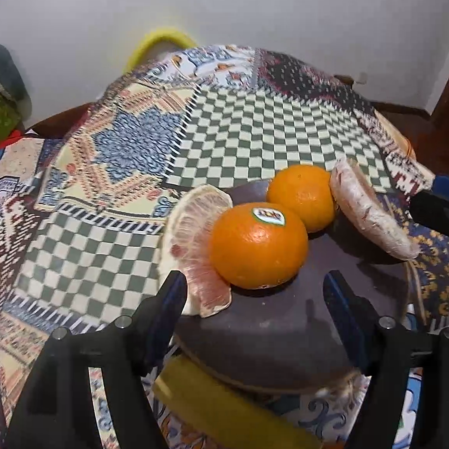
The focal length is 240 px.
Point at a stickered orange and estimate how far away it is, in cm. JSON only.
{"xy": [259, 250], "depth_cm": 13.8}
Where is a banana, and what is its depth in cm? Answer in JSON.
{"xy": [233, 417], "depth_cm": 9.1}
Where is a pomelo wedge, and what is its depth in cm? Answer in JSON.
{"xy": [194, 250], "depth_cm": 16.7}
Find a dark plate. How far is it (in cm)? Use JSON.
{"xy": [275, 335], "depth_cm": 14.8}
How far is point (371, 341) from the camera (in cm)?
6.4
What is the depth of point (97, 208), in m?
0.205
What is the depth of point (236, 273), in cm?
14.2
